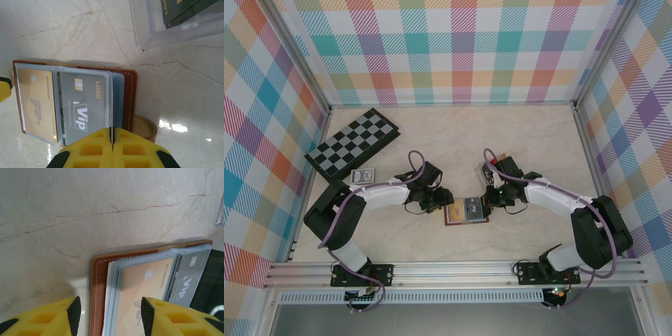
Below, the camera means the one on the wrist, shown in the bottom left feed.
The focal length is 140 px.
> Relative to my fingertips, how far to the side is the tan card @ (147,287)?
Right 3.1 cm
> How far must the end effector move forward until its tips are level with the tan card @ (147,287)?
2.3 cm
